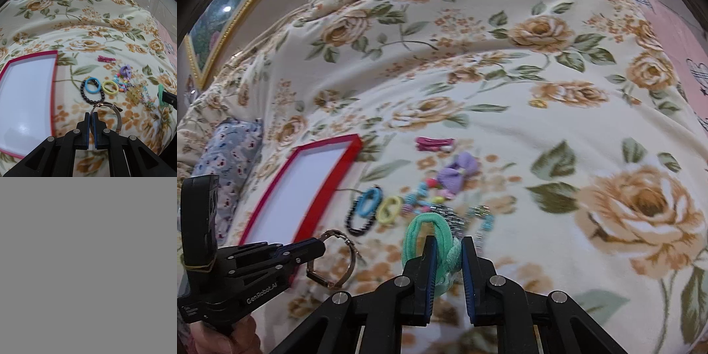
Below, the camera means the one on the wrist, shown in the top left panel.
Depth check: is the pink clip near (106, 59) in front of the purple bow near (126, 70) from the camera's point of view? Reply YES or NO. NO.
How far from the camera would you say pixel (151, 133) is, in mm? About 117 mm.
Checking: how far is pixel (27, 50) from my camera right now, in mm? About 289 mm.
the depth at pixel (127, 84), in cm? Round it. About 20 cm.
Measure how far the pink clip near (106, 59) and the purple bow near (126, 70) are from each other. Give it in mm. About 77 mm.
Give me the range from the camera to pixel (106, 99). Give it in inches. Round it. About 7 in.
